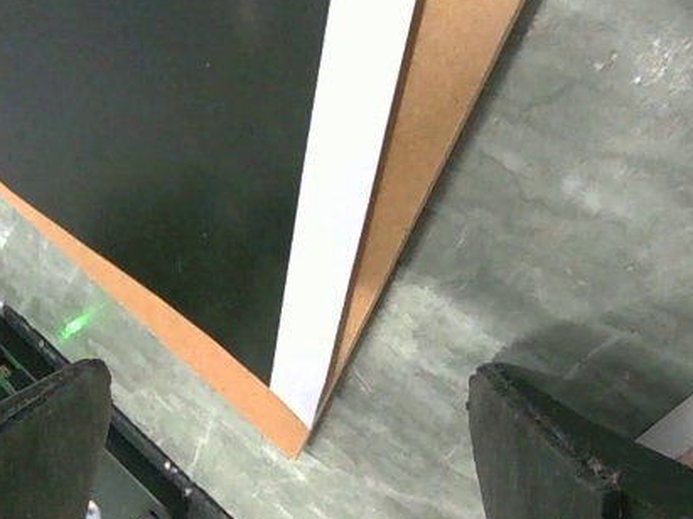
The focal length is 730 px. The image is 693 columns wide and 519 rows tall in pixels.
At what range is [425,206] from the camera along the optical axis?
13.9 cm

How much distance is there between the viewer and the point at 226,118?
0.156 meters

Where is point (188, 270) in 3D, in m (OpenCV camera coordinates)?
(-0.043, 0.003, 0.198)

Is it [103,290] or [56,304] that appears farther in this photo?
[56,304]

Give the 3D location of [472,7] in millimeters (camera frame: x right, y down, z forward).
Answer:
(19, -37, 111)

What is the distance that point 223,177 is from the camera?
0.168 meters

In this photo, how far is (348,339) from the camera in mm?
172

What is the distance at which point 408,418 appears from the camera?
0.577 ft

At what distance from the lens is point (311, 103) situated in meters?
0.140

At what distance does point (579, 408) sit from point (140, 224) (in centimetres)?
12.4

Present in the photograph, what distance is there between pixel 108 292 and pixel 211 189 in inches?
3.31

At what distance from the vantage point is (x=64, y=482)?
12.1 centimetres

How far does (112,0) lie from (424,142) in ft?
0.262

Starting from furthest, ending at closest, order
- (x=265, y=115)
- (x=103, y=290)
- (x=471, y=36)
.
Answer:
(x=103, y=290)
(x=265, y=115)
(x=471, y=36)

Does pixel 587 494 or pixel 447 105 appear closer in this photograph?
pixel 587 494

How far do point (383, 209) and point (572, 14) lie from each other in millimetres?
52

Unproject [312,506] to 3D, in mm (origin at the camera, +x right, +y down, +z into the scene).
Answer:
(-11, 79, 232)

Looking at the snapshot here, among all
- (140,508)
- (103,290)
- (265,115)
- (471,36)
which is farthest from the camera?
(140,508)

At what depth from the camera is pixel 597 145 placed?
0.368 ft

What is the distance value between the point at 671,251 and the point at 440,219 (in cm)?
4.1

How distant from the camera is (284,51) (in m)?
0.137

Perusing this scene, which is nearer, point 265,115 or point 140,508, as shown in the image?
point 265,115

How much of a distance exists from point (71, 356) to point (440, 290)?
0.201 meters
